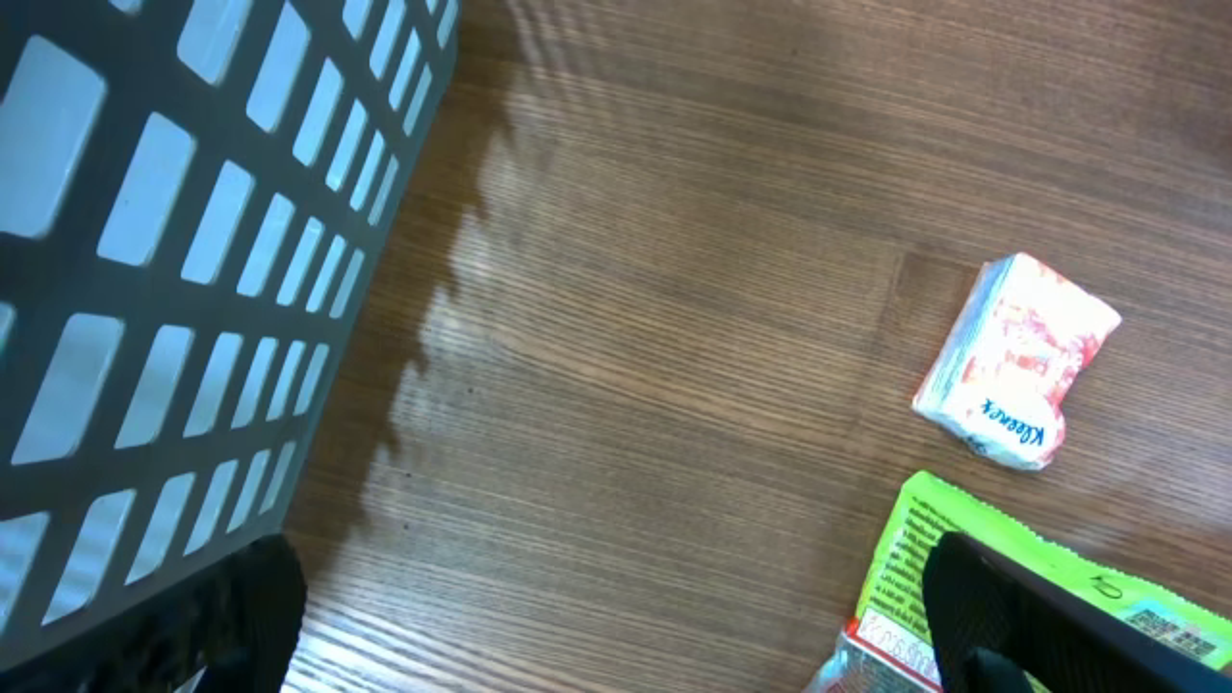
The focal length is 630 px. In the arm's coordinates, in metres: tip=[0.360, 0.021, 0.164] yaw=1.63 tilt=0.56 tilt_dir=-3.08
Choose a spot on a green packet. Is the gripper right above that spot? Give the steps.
Green packet: pixel (934, 509)
Where the gripper would land: (613, 467)
Offset right in the picture ≈ 0.131 m
Offset up in the picture ≈ -0.015 m
Picture right, in the arm's axes = (cos(yaw), sin(yaw)) = (cos(1.63), sin(1.63)) = (-0.059, 0.998)
Picture up, in the arm's axes = (-sin(yaw), cos(yaw)) = (-0.998, -0.059)
Move = offset right × picture right + offset up × picture up = 0.131 × (-0.059, 0.998) + (-0.015) × (-0.998, -0.059) = (0.007, 0.132) m
Goal = tip + move = (0.360, 0.021) + (0.007, 0.132) = (0.367, 0.153) m
Distance to move = √(0.007² + 0.132²) = 0.132 m
Lined up (within 0.02 m)? 0.132 ≥ 0.02, so no
